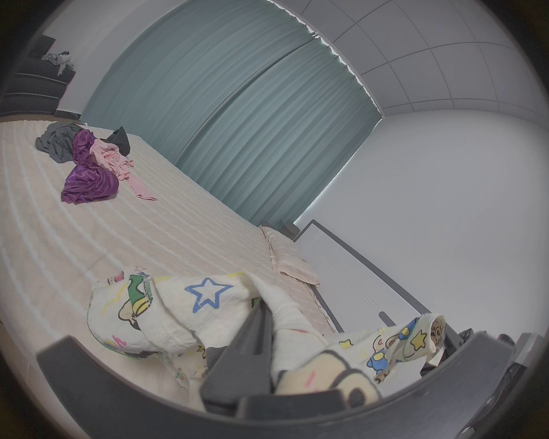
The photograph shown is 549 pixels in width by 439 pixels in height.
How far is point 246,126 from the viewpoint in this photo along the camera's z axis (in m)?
1.412

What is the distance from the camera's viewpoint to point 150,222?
1.434 feet

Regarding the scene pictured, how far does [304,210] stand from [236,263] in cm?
142.5

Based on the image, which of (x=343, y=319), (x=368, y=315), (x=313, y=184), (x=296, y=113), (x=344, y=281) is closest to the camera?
(x=368, y=315)

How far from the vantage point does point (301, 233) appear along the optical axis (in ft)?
5.492

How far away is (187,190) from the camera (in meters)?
0.946

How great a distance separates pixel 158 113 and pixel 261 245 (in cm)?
173.6

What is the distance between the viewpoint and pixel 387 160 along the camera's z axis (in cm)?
125.6

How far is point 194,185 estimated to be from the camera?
114.6cm

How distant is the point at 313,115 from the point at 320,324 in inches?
79.32

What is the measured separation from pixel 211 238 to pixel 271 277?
1.251 feet

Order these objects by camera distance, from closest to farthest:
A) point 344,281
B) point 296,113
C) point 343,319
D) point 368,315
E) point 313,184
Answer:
point 368,315, point 343,319, point 344,281, point 296,113, point 313,184

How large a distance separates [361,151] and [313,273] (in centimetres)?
172.5

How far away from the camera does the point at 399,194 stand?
0.955 meters

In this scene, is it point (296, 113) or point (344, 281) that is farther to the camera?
point (296, 113)

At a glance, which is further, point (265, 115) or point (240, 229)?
point (265, 115)

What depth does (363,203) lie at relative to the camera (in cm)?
122.5

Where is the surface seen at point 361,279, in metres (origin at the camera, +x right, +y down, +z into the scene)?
(0.578, 0.393, 0.848)

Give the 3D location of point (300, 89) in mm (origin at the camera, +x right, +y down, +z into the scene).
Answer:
(318, -1515, 1367)

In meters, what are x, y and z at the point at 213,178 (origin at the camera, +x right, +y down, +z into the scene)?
(-0.653, -0.446, 1.524)

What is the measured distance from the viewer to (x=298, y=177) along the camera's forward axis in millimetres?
1777

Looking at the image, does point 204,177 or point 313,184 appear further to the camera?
point 313,184

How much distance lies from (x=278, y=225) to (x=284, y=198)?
38.0cm
